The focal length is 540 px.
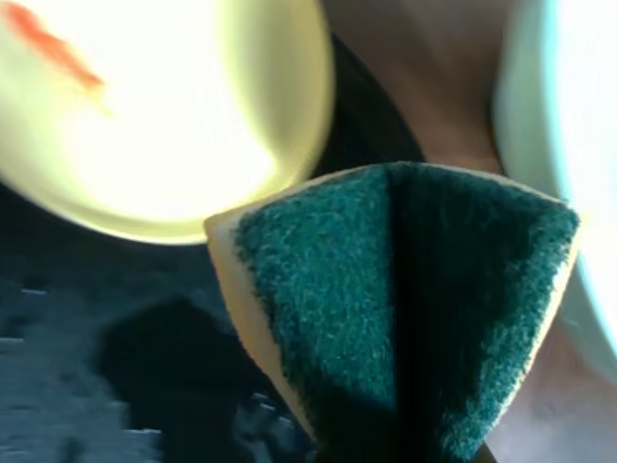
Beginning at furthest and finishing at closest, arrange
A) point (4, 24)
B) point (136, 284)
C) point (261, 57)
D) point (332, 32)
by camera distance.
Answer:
point (332, 32) → point (261, 57) → point (136, 284) → point (4, 24)

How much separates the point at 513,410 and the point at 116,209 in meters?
0.342

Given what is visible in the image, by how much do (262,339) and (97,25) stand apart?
0.224 meters

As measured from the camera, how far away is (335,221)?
79mm

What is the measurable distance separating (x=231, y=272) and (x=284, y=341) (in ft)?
0.043

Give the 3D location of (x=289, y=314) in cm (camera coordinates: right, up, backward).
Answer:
(-0.2, -1.1, -7.2)

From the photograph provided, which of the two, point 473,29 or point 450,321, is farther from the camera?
point 473,29

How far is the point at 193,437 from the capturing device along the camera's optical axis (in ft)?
0.824

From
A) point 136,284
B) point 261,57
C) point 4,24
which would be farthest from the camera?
point 261,57

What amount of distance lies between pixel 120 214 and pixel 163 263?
0.103 ft

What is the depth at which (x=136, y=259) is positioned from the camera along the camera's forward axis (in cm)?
25.3

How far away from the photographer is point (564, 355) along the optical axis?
19.31 inches

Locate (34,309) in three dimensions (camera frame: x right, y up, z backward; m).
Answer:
(-0.103, -0.030, -0.225)

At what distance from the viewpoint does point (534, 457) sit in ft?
1.400

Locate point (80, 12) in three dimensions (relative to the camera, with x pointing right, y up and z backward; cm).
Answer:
(-9.6, 9.4, -24.9)

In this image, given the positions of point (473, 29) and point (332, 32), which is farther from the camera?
point (473, 29)

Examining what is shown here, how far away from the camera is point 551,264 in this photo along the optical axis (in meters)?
0.071

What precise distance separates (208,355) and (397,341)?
204 mm

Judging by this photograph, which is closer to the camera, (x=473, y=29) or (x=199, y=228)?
(x=199, y=228)

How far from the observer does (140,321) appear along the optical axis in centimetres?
24.8

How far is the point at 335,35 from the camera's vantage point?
0.345m

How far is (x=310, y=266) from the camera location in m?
0.075
